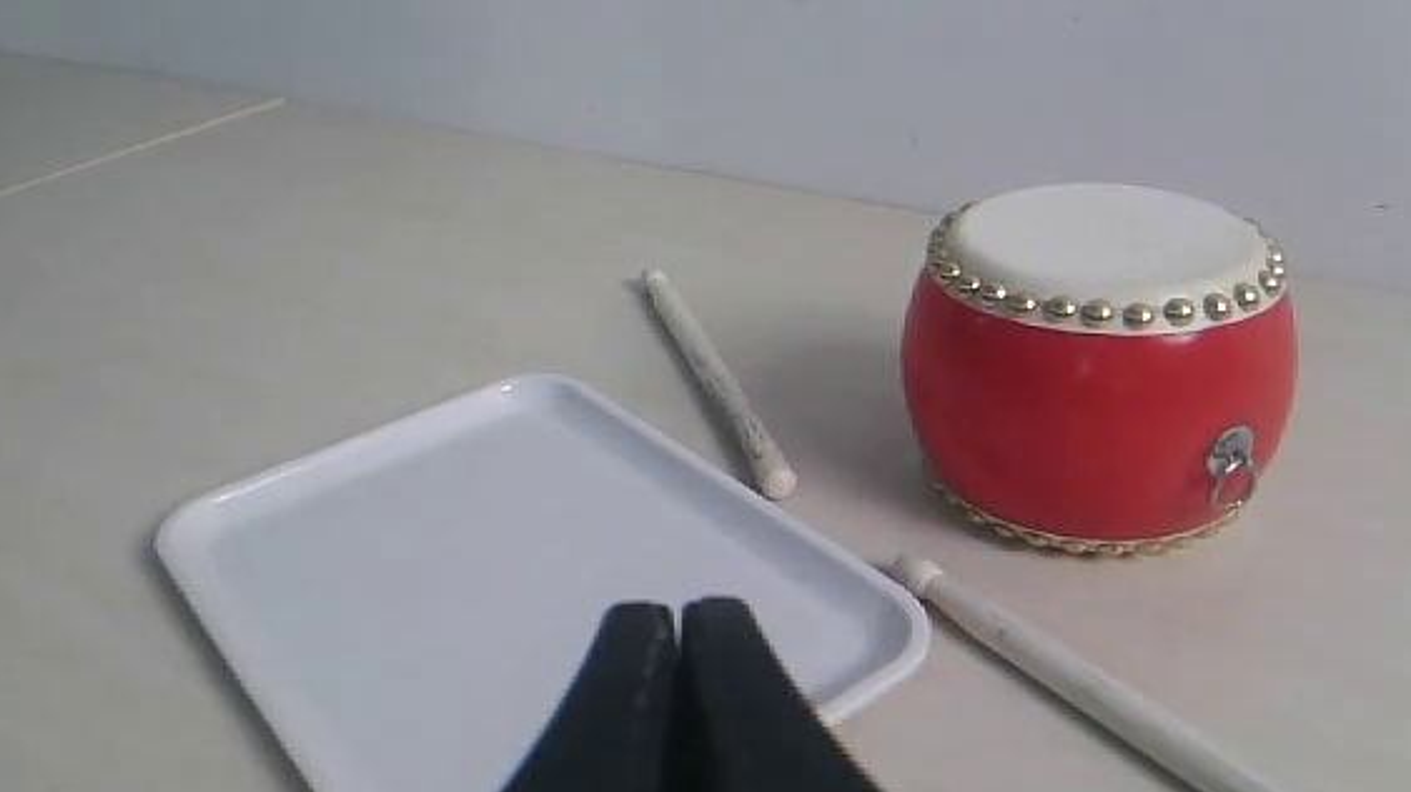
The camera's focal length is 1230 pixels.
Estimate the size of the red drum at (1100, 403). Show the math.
True span ≈ 14.5 cm
Endpoints: (1100, 184), (1100, 552)
Span in the image = 552 − 184 = 368 px
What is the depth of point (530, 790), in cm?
8.4
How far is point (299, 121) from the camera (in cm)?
101.9
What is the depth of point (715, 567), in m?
0.46
